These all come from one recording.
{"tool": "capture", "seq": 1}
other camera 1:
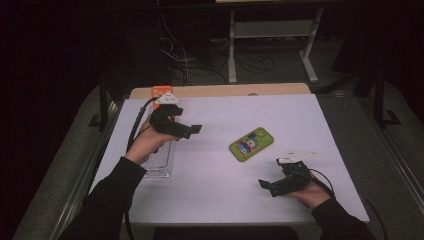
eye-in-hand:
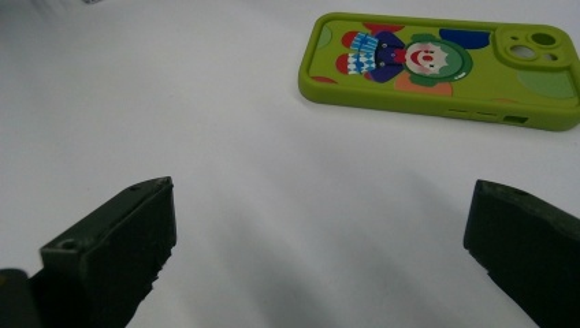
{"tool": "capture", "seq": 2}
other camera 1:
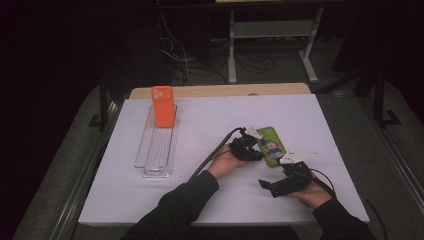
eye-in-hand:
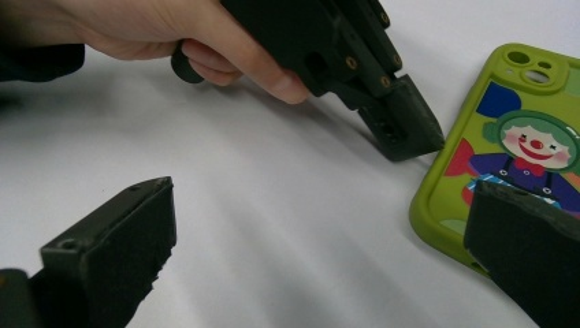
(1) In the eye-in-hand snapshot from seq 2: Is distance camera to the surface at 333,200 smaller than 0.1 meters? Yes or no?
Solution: no
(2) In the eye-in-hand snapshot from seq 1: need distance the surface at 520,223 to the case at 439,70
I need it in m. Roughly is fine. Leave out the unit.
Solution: 0.13
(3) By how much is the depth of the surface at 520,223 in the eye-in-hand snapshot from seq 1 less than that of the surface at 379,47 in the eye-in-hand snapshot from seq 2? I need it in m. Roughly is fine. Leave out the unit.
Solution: 0.07
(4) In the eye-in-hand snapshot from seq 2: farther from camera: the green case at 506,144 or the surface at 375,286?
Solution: green case at 506,144
